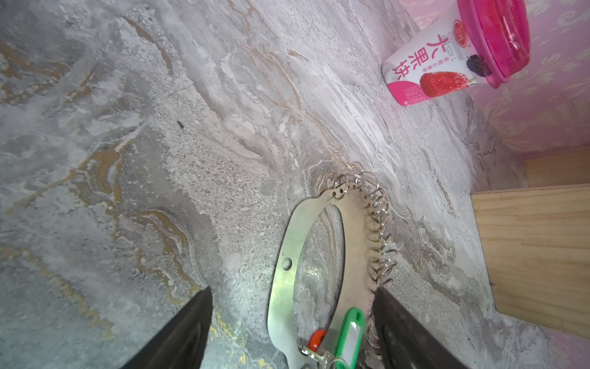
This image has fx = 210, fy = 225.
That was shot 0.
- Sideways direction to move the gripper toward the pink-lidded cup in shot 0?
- Right
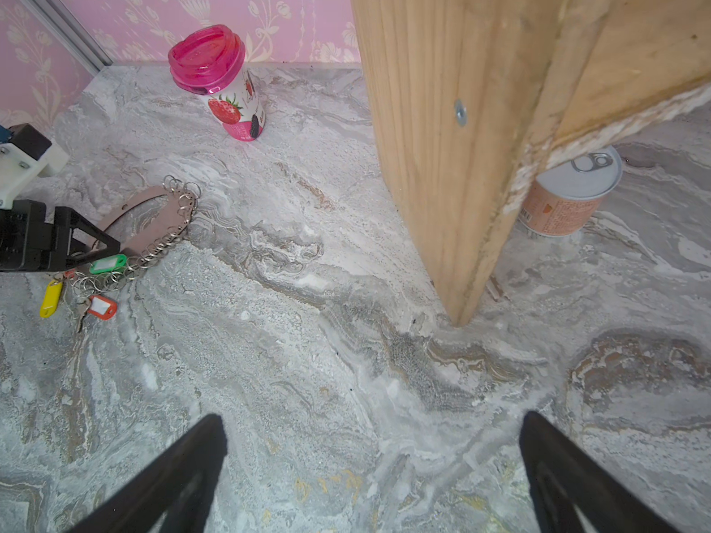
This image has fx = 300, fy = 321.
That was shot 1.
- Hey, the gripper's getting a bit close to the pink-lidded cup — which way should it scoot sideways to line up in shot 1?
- Left
